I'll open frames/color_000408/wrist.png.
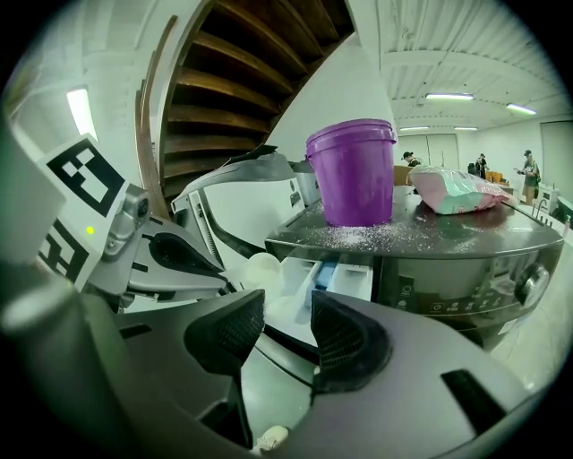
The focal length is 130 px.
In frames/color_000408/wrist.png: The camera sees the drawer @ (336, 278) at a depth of 194 millimetres.
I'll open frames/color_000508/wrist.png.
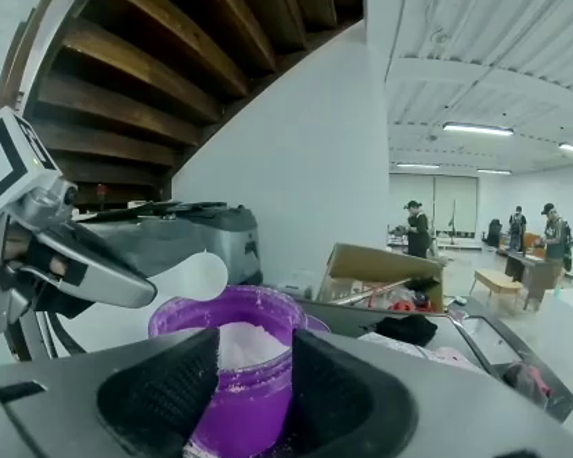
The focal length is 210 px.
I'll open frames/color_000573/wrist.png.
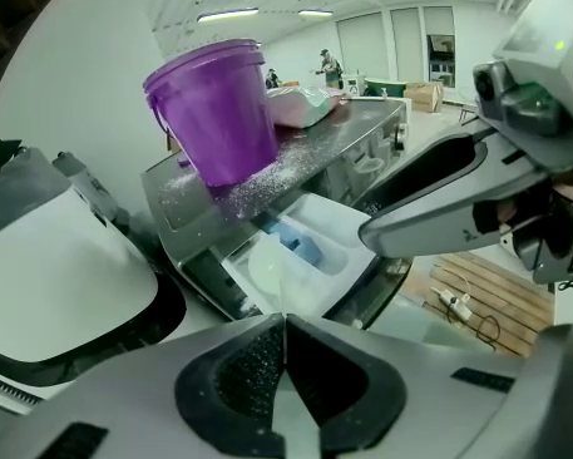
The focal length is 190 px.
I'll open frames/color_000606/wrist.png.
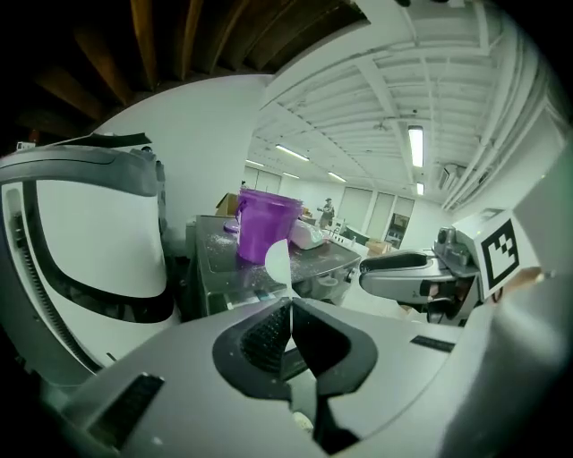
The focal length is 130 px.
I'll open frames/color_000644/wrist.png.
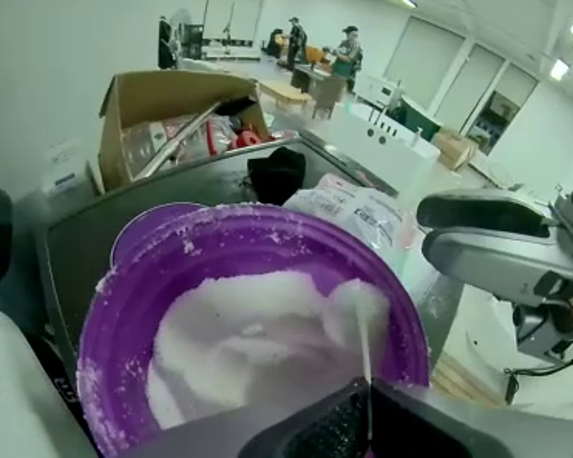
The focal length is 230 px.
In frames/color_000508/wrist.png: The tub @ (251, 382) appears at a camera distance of 134 millimetres.
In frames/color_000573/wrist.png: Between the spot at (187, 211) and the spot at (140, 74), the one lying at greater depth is the spot at (140, 74).
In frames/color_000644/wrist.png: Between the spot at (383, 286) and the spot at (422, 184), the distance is 3370 millimetres.
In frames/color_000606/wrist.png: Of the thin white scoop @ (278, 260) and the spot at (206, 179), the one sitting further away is the spot at (206, 179).
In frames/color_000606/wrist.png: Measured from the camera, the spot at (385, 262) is 168 millimetres away.
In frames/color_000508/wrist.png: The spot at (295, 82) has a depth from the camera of 1381 millimetres.
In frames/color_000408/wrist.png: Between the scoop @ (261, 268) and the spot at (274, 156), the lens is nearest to the scoop @ (261, 268).
